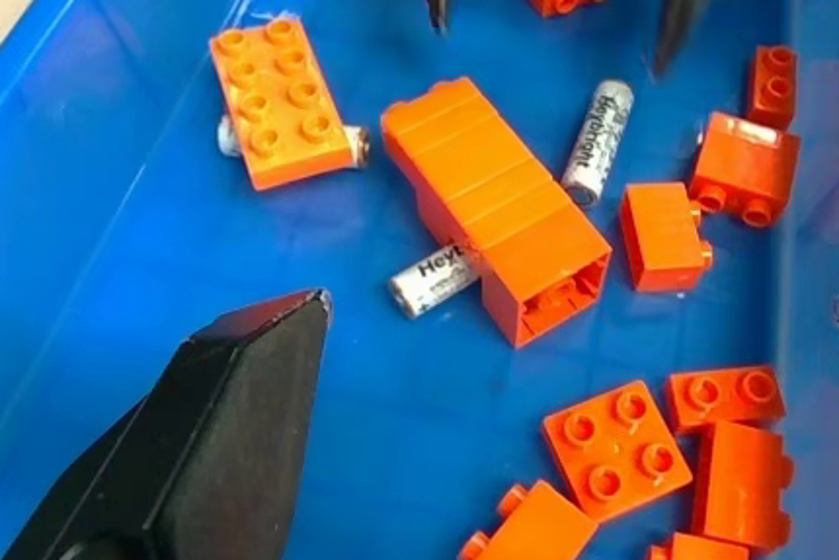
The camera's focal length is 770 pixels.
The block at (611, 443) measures 3 cm across.
